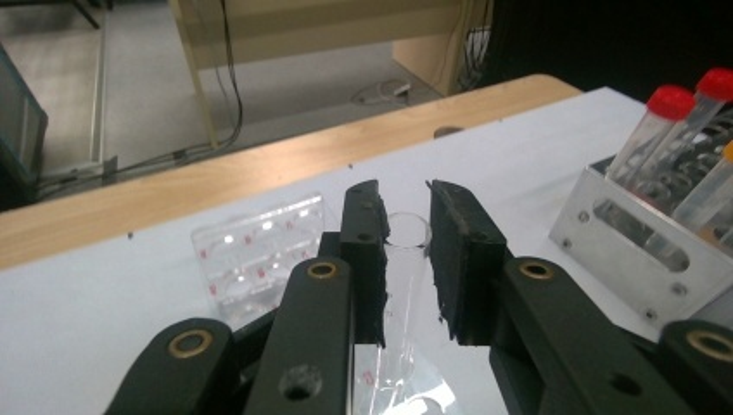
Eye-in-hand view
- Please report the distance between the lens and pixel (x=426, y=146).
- ~402 millimetres.
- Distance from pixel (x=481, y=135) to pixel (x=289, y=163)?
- ~215 millimetres.
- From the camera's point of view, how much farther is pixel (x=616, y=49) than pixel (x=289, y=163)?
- ~621 millimetres.
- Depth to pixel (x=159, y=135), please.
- ~1650 millimetres.
